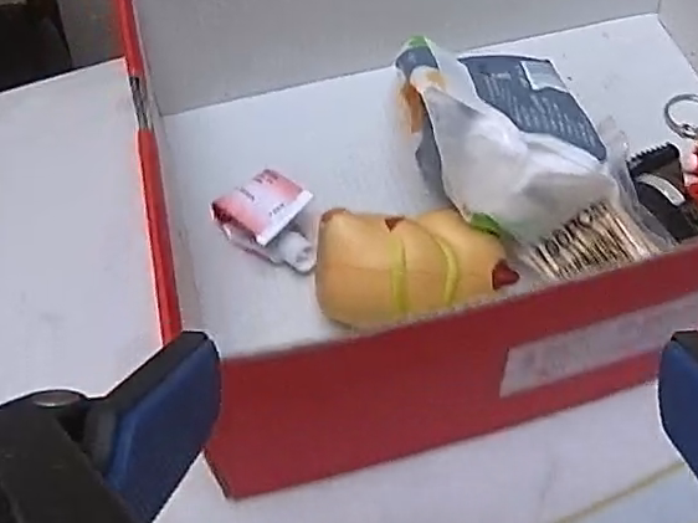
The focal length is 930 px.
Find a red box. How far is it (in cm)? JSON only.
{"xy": [267, 24], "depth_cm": 43.2}
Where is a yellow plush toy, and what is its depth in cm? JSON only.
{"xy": [378, 271], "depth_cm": 34.2}
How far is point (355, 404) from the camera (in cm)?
28.3
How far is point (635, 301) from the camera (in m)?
0.289
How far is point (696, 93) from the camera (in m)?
0.477
